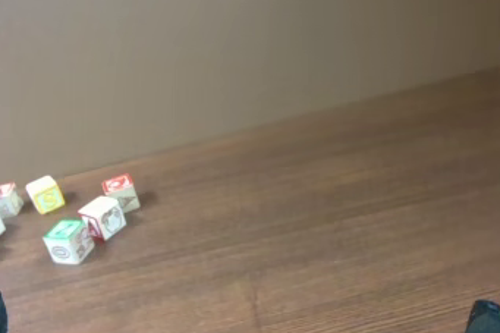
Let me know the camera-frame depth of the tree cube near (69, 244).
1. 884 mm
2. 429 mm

2

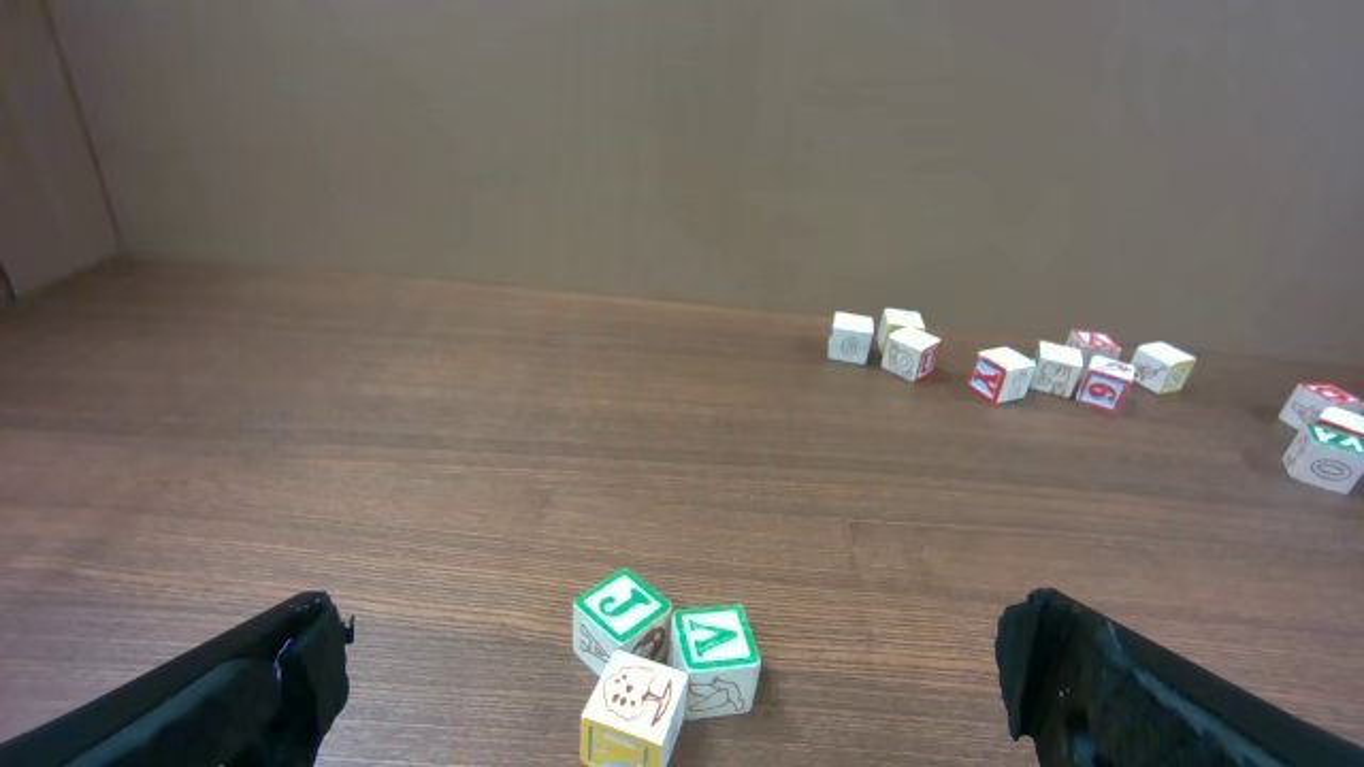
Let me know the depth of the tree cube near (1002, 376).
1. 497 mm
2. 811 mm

1

